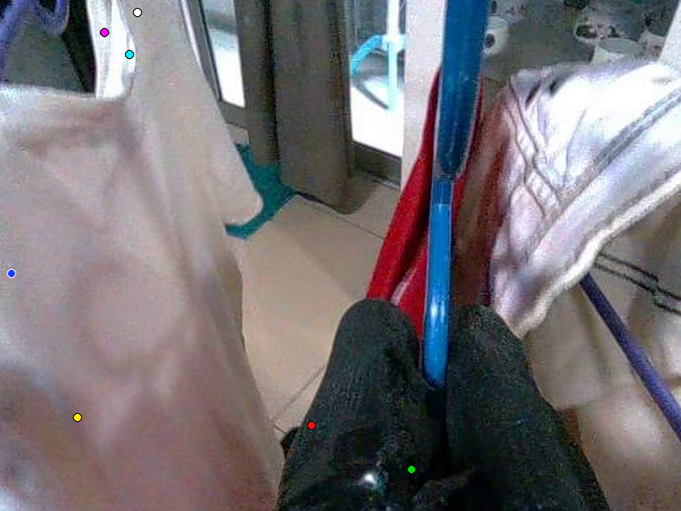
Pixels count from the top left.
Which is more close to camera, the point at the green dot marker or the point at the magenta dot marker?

point at the green dot marker

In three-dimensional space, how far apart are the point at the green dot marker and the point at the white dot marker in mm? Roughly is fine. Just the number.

334

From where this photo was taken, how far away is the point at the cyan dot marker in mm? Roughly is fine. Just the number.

306

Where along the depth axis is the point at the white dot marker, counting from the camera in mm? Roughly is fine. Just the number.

325

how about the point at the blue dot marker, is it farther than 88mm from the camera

Yes

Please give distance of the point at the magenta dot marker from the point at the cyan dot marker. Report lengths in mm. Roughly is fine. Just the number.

18

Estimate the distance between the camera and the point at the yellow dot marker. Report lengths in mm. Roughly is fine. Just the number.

240

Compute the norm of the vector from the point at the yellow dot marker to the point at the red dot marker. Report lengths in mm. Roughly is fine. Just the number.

211

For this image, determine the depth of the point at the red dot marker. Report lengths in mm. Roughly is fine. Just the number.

67

